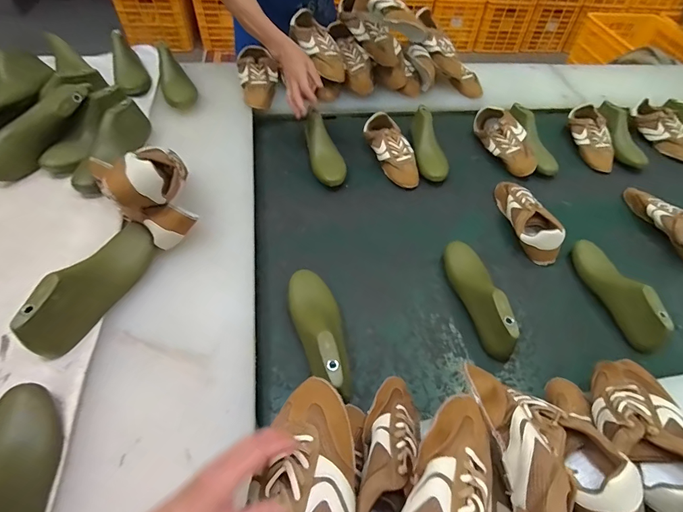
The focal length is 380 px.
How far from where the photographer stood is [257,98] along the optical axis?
1.036 m

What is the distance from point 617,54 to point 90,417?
2173 millimetres

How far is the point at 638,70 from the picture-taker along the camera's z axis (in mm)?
1311

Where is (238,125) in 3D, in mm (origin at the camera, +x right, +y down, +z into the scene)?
(-257, -333, 999)

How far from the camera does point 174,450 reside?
53.4 centimetres

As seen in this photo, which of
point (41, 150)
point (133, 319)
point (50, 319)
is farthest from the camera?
point (41, 150)

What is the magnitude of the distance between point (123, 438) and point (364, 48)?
104.7 cm

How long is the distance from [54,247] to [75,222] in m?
0.060

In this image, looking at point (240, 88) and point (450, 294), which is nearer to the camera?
point (450, 294)

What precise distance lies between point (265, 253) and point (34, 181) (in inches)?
18.92

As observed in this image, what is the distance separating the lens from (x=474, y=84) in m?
1.136

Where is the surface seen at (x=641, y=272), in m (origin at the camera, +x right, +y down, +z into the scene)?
(0.656, 0.037, 0.783)

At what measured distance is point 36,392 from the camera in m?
0.550

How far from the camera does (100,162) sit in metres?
0.777

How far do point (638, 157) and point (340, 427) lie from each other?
110.8 cm

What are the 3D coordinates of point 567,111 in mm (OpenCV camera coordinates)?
(688, -440, 1108)

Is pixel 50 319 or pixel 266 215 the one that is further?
pixel 266 215

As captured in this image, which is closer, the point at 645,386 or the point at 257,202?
the point at 645,386

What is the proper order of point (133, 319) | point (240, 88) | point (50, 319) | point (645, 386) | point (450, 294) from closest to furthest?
point (645, 386) → point (50, 319) → point (133, 319) → point (450, 294) → point (240, 88)

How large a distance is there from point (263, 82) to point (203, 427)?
2.847 ft

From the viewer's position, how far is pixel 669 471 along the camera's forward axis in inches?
17.24

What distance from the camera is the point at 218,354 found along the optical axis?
61.2cm

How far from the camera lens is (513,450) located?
0.385 m
